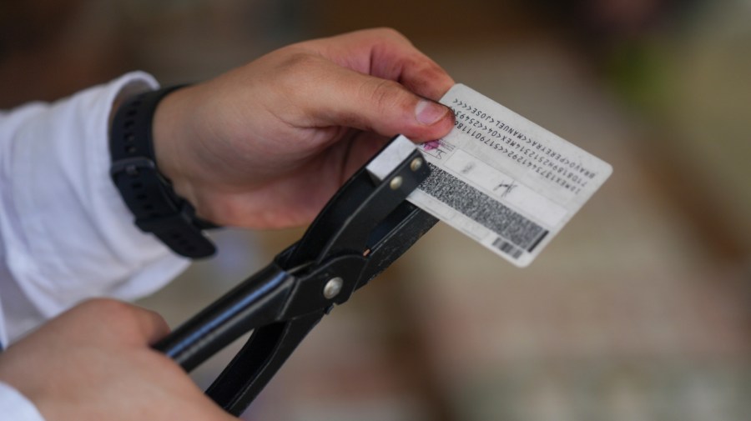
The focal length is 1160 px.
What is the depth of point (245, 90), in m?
0.504
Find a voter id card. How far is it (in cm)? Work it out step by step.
Pixel: (505, 177)
Edge pixels: (398, 139), (578, 209)
Apparent size = √((578 − 398)² + (209 − 139)²) = 193 px
Real size ≈ 7.4 cm
Distance from the camera = focal length × real size ÷ apparent size = 1160 × 7.4 ÷ 193 = 44.5 cm
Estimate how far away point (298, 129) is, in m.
0.506
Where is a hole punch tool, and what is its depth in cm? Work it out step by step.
Pixel: (307, 276)
Edge pixels: (207, 391), (425, 163)
Apparent size = √((425 − 207)² + (391 − 163)²) = 315 px
Real size ≈ 11.6 cm
Distance from the camera = focal length × real size ÷ apparent size = 1160 × 11.6 ÷ 315 = 42.7 cm
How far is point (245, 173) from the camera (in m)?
0.548
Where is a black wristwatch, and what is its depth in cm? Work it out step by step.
Pixel: (151, 182)
Edge pixels: (121, 105), (188, 257)
Apparent size = √((188 − 121)² + (257 − 105)²) = 166 px
Real size ≈ 7.9 cm
Distance from the camera = focal length × real size ÷ apparent size = 1160 × 7.9 ÷ 166 = 55.2 cm
